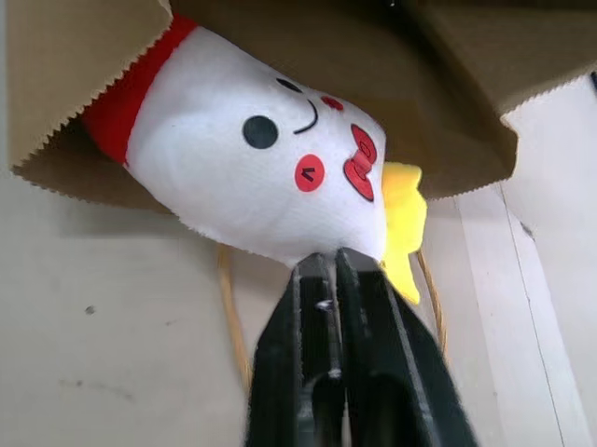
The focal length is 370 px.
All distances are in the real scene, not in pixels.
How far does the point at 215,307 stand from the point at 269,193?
0.049m

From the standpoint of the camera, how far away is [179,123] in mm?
92

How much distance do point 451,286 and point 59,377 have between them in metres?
0.168

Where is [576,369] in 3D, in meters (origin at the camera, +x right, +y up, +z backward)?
(0.160, -0.083, -0.208)

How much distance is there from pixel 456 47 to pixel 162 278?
0.434ft

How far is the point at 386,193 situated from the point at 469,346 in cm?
9.9

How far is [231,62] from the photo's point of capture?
9.8 centimetres

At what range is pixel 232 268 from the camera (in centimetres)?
13.0

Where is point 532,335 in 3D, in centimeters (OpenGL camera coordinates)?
(13.2, -6.2, -20.2)

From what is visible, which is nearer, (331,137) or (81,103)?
(81,103)

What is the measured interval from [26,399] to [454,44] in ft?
0.571

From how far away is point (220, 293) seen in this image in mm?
126

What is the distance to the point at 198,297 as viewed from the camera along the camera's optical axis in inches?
4.81

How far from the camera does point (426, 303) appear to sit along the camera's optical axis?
0.570ft

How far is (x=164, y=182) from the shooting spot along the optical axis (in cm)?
9.6

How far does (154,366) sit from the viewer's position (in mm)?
109

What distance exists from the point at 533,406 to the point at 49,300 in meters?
0.214

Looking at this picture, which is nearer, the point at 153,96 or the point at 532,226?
the point at 153,96

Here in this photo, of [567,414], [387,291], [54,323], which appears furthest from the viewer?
[567,414]

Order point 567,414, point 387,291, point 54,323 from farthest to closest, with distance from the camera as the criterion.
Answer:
point 567,414 → point 54,323 → point 387,291

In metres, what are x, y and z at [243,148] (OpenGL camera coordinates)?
(-0.013, 0.019, -0.093)

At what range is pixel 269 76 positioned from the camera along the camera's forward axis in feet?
0.340

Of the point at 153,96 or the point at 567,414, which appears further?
the point at 567,414
